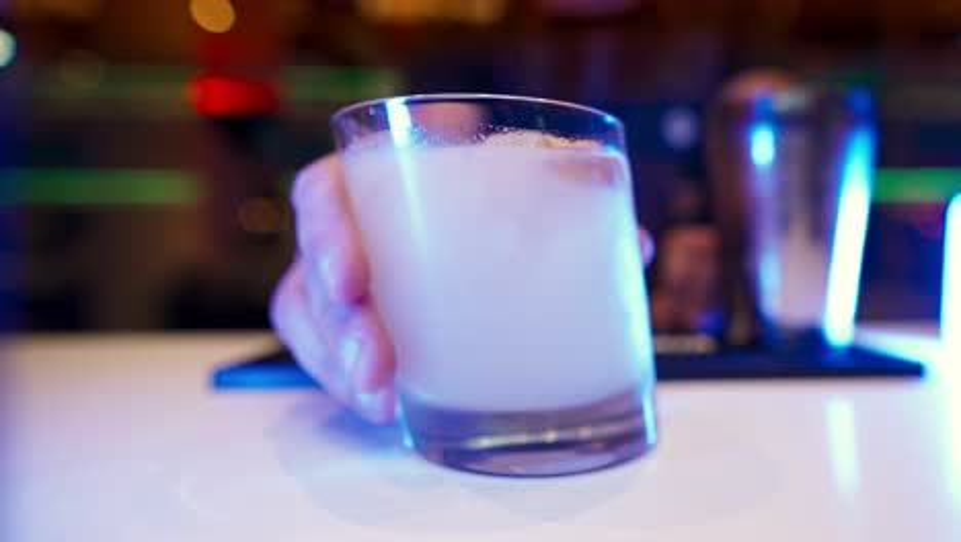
[INFO] the bar mat z-depth: 48.0 centimetres
[INFO] depth margin the metal cocktail shaker at x=791, y=208 over the drinking glass at x=504, y=280: 24.2 centimetres
[INFO] range to the surface at x=516, y=376: 31.0 centimetres
[INFO] camera-nearest of the surface at x=779, y=115 and the surface at x=516, y=450: The surface at x=516, y=450
[INFO] true distance the metal cocktail shaker at x=791, y=208 to the drinking glass at x=504, y=280: 29.8 centimetres
[INFO] distance camera to the surface at x=545, y=136: 30.1 centimetres
